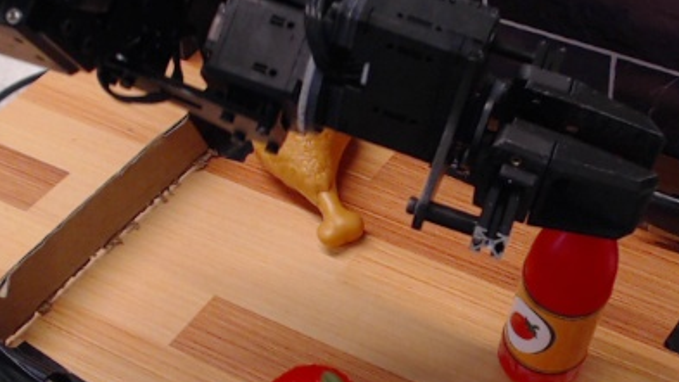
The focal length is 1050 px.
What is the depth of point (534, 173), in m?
0.311
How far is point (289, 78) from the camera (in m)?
0.321
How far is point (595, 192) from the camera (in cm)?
32.2
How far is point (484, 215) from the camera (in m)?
0.297
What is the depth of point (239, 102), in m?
0.331
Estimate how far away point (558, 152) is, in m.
0.310
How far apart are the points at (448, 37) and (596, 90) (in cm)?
6.0
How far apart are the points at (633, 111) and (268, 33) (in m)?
0.117
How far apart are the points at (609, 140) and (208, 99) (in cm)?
12.7
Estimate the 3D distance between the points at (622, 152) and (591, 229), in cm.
3.1
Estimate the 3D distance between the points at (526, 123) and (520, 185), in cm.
2.0
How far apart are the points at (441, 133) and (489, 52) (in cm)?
7.2
